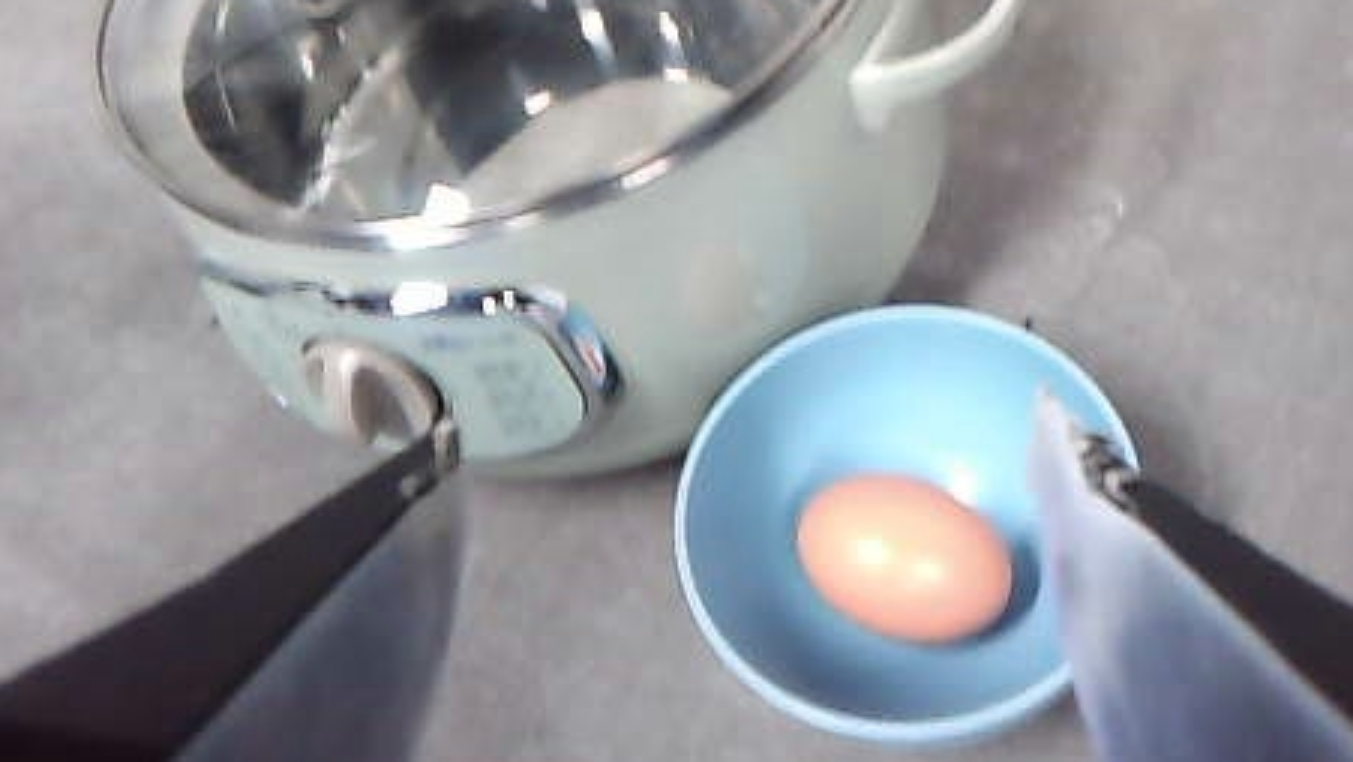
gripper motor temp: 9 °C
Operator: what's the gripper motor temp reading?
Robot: 9 °C
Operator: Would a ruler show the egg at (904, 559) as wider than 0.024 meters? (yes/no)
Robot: yes
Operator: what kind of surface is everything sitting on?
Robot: A plain grey surface
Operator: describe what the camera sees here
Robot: Two gripper fingers reach toward a light blue bowl holding an egg, next to a pale green electric pot with a clear lid and a front knob.
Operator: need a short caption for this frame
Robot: Gripper over a bowl beside a pot
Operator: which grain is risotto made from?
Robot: Rice
